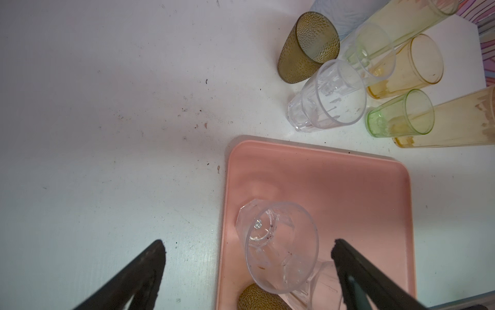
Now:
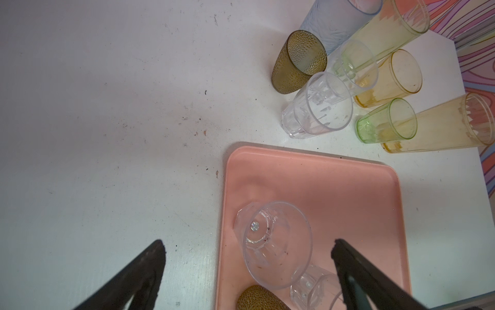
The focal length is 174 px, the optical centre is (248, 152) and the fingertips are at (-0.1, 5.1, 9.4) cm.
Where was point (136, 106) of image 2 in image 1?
[132, 96]
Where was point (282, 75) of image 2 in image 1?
[289, 63]
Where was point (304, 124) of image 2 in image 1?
[312, 116]
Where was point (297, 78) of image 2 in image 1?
[306, 67]
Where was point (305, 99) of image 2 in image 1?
[314, 90]
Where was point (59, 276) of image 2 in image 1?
[57, 273]
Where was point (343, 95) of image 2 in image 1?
[355, 86]
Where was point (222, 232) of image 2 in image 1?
[223, 229]
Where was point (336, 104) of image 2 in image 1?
[346, 95]
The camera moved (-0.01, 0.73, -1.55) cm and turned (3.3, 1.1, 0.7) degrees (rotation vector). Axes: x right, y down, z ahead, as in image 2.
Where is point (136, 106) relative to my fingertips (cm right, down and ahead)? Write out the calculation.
In image 1: (132, 96)
Lens distortion: small
Corrected for the turn = (132, 96) rotated by (-3.3, -1.1, -0.7) degrees = (128, 108)
Disparity in x = 128 - 136 = -8 px, too small to triangulate
Estimated depth: about 25.1 cm
Right of the camera: about -16.3 cm
Down from the camera: about -6.2 cm
Offset = (right, down, depth) - fingertips = (-16.3, -6.2, 25.1) - (-0.1, 5.1, 9.4) = (-16.2, -11.3, 15.7) cm
Between the fingers? no
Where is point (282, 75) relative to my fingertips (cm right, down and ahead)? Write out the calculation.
In image 1: (289, 63)
Lens distortion: small
Corrected for the turn = (289, 63) rotated by (-3.3, -1.1, -0.7) degrees = (283, 75)
Disparity in x = 283 - 282 = 1 px, too small to triangulate
Estimated depth: about 28.3 cm
Right of the camera: about 5.4 cm
Down from the camera: about -11.7 cm
Offset = (right, down, depth) - fingertips = (5.4, -11.7, 28.3) - (-0.1, 5.1, 9.4) = (5.5, -16.8, 18.9) cm
Between the fingers? no
